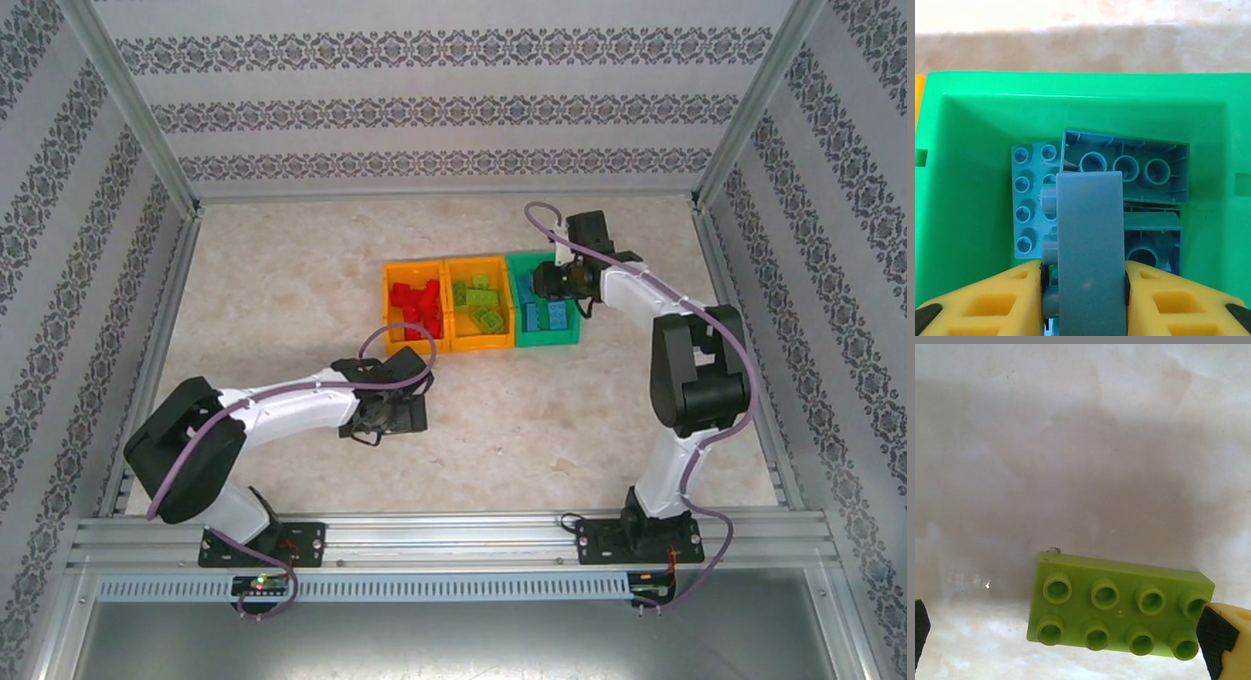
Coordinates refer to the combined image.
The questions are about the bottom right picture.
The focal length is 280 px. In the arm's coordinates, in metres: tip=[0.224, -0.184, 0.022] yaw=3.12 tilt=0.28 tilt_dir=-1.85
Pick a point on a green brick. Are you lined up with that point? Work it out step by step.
Green brick: pixel (1120, 606)
Going straight down, the gripper lands at: (1061, 612)
Gap right in the picture: about 0.021 m
Gap up in the picture: about 0.001 m
Picture right, in the arm's axes = (cos(yaw), sin(yaw)) = (cos(3.12), sin(3.12)) = (-1.000, 0.022)
Picture up, in the arm's axes = (-sin(yaw), cos(yaw)) = (-0.022, -1.000)
Move = gap right * picture right + gap up * picture up = 0.021 * (-1.000, 0.022) + 0.001 * (-0.022, -1.000) = (-0.021, -0.001) m
New position = tip + move = (0.224, -0.184) + (-0.021, -0.001) = (0.203, -0.185) m
Length of the move = sqrt((-0.021)^2 + (-0.001)^2) = 0.021 m
Lined up (within 0.02 m)? 0.021 >= 0.02, so no
